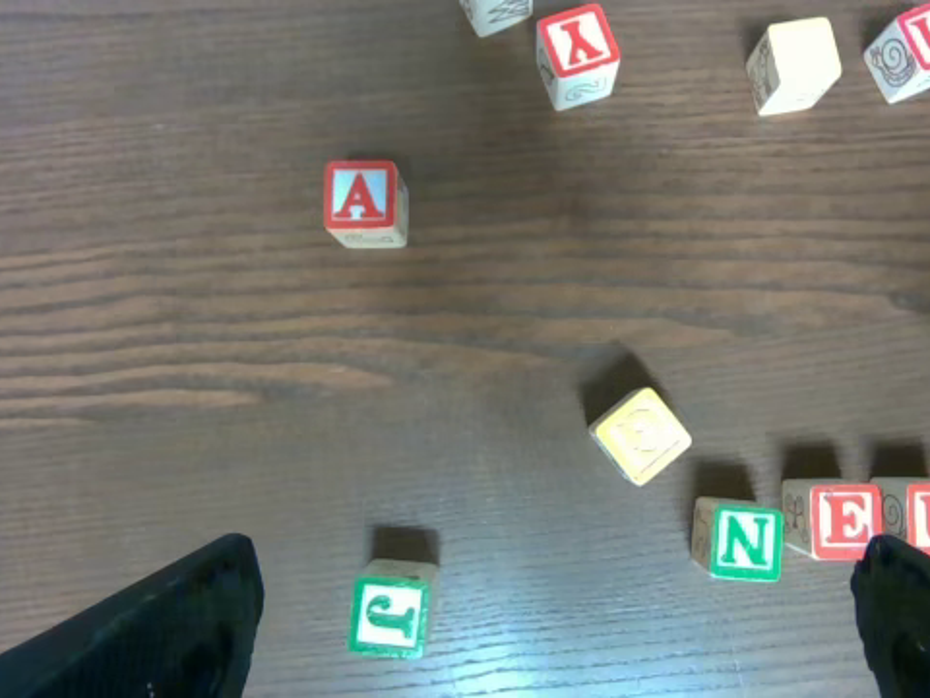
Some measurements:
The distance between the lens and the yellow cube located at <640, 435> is ten inches.
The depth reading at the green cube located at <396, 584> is ten inches.
